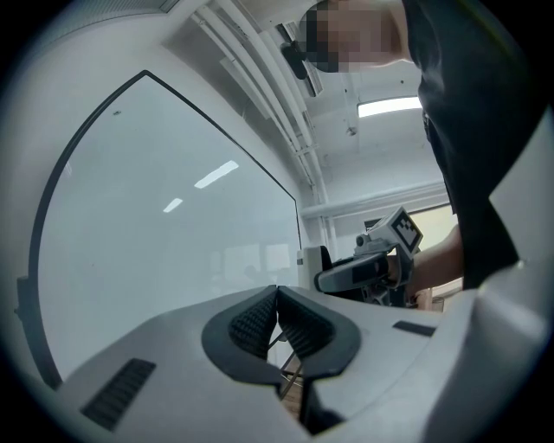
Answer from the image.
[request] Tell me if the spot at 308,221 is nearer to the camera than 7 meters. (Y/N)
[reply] Y
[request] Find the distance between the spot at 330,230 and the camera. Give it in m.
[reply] roughly 2.48 meters
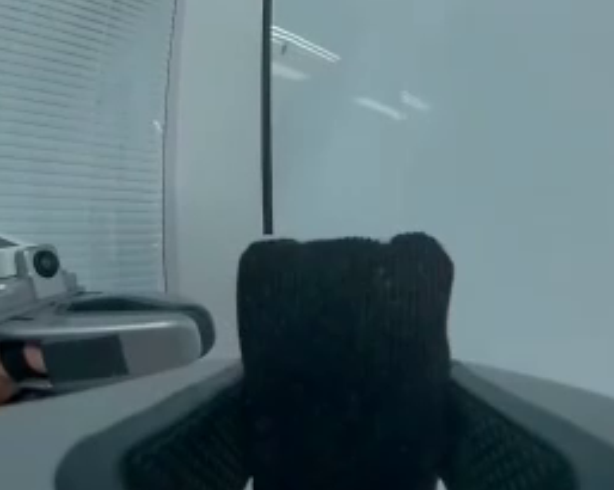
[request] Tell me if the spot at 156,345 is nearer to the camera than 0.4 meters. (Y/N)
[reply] Y
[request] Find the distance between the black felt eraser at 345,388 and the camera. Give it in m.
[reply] roughly 0.08 meters
